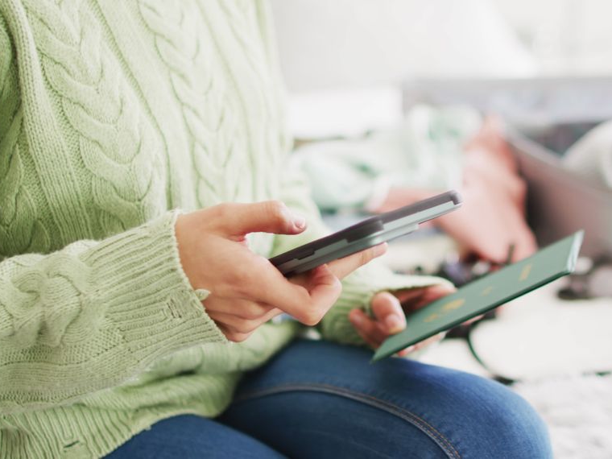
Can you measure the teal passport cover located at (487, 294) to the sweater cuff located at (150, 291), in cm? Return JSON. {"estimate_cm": 19.9}
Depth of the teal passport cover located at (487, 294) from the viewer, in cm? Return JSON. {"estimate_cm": 60.5}
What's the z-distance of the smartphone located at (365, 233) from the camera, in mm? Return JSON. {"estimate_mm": 516}
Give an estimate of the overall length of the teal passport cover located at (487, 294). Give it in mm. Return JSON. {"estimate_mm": 146}
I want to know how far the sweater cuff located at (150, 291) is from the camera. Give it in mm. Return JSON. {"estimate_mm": 523}
